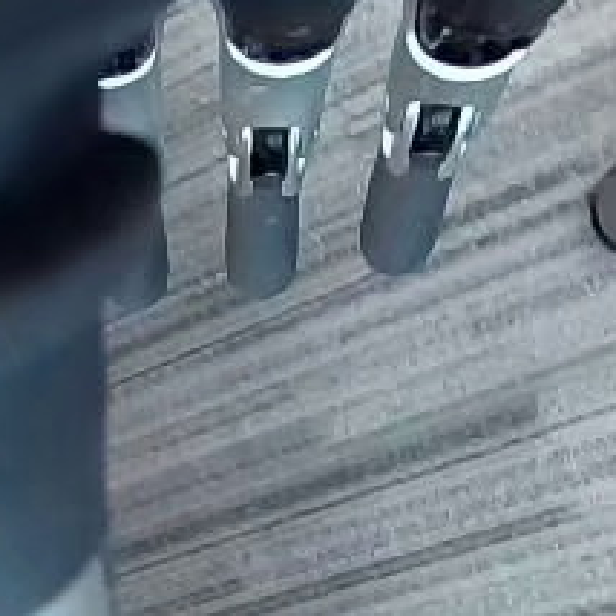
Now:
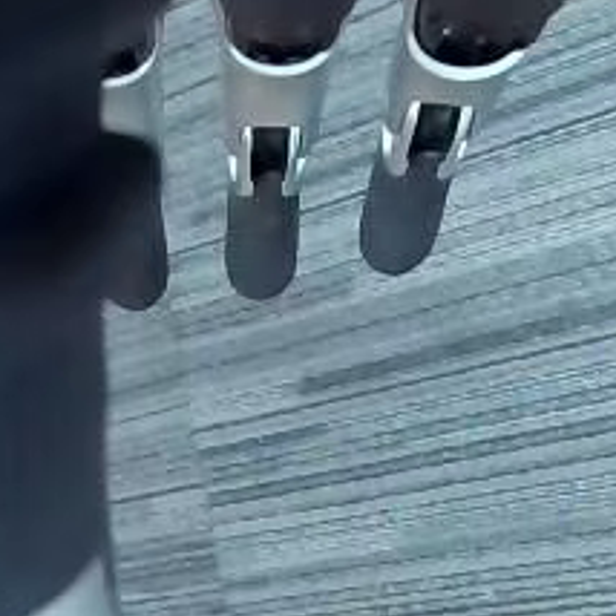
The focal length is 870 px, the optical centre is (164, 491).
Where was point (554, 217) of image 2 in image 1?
[157, 445]
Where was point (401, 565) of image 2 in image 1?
out of view
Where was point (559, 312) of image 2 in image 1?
[176, 525]
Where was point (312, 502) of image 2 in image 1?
out of view
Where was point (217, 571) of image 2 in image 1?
out of view
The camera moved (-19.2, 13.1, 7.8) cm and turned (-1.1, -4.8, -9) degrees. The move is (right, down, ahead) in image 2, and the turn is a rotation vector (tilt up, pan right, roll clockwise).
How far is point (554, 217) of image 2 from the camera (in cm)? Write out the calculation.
Same point in image 1: (157, 445)
Lens distortion: small
Corrected for the turn = (157, 445) rotated by (1.1, 4.8, 9) degrees = (238, 433)
Disparity in x = 238 − 554 = -316 px
Pixels from centre = 238 − 164 = 74 px
Depth = (focal length × move right − pixels from centre × move ahead) / disparity = (870 × (-19.2) − 74 × 7.8) / (-316) = (-16704 − 577.2) / (-316) = -17281.2 / (-316) = 54.7 cm
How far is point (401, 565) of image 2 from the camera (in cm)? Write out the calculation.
Same point in image 1: out of view, so can't triangulate
Depth by eye ≈ 60.4 cm
